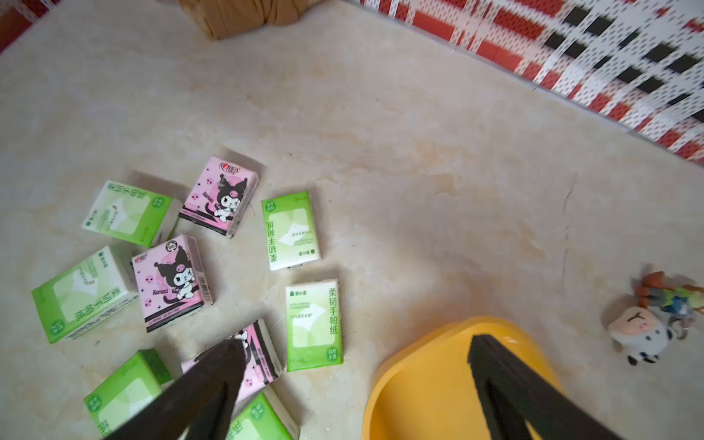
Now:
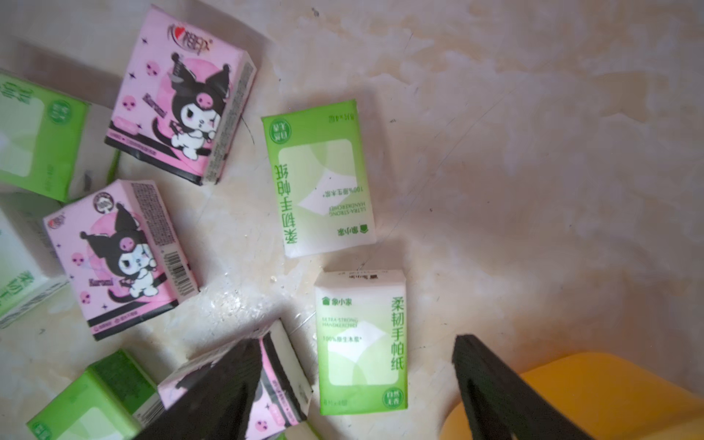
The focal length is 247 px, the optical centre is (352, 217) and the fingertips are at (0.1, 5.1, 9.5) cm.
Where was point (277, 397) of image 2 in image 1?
[260, 360]
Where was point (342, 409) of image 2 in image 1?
[301, 364]
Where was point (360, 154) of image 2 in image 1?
[310, 215]
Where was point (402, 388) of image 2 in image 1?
[337, 347]
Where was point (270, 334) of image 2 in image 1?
[258, 322]
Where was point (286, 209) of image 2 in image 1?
[272, 244]
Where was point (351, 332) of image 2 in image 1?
[306, 311]
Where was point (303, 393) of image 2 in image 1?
[277, 367]
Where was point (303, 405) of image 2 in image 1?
[276, 370]
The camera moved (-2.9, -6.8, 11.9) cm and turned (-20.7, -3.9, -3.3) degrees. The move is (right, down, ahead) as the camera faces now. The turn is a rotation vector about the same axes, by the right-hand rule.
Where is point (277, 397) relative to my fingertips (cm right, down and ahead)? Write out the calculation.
Match in image 1: (260, 360)
Lens distortion: small
Corrected for the turn = (260, 360) rotated by (20.7, 3.9, 3.3) degrees = (284, 252)
Parallax in y = 252 - 397 = -145 px
Pixels from centre = 252 - 217 = 35 px
Depth = (focal length × move down - pixels from centre × move ahead) / parallax = (247 × (-6.8) - 35 × 11.9) / (-145) = (-1679.6 - 416.5) / (-145) = -2096.1 / (-145) = 14.5 cm
Right of the camera ≈ -4.4 cm
Down from the camera ≈ 9.8 cm
Offset = (right, down, depth) - fingertips = (-4.4, 9.8, 14.5) - (0.1, 5.1, 9.5) = (-4.5, 4.7, 5.0) cm
Would the fingertips close on that exact spot? no
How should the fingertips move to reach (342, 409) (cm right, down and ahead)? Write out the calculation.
Match in image 1: (301, 364)
Lens distortion: small
Corrected for the turn = (301, 364) rotated by (20.7, 3.9, 3.3) degrees = (319, 258)
Parallax in y = 258 - 409 = -151 px
Pixels from centre = 258 - 217 = 41 px
Depth = (focal length × move down - pixels from centre × move ahead) / parallax = (247 × (-6.8) - 41 × 11.9) / (-151) = (-1679.6 - 487.9) / (-151) = -2167.5 / (-151) = 14.4 cm
Right of the camera ≈ -0.6 cm
Down from the camera ≈ 10.4 cm
Offset = (right, down, depth) - fingertips = (-0.6, 10.4, 14.4) - (0.1, 5.1, 9.5) = (-0.7, 5.3, 4.9) cm
Would the fingertips close on that exact spot? no
